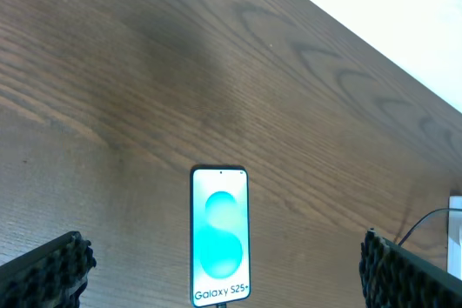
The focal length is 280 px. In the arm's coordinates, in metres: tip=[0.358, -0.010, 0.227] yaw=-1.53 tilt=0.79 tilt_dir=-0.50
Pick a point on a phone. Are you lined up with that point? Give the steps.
Phone: at (219, 185)
Spot straight below the gripper: (126, 221)
Error right in the image ≈ 0.105 m
Error up in the image ≈ 0.042 m
Image right, in the arm's axes = (cos(yaw), sin(yaw)) = (cos(-1.53), sin(-1.53)) = (0.041, -0.999)
Image up, in the arm's axes = (-sin(yaw), cos(yaw)) = (0.999, 0.041)
Move = error right · image right + error up · image up = 0.105 · (0.041, -0.999) + 0.042 · (0.999, 0.041) = (0.046, -0.103) m
New position = tip + move = (0.358, -0.010) + (0.046, -0.103) = (0.404, -0.113) m
Length of the move = √(0.046² + (-0.103)²) = 0.113 m
Lined up (within 0.02 m)? 0.113 ≥ 0.02, so no
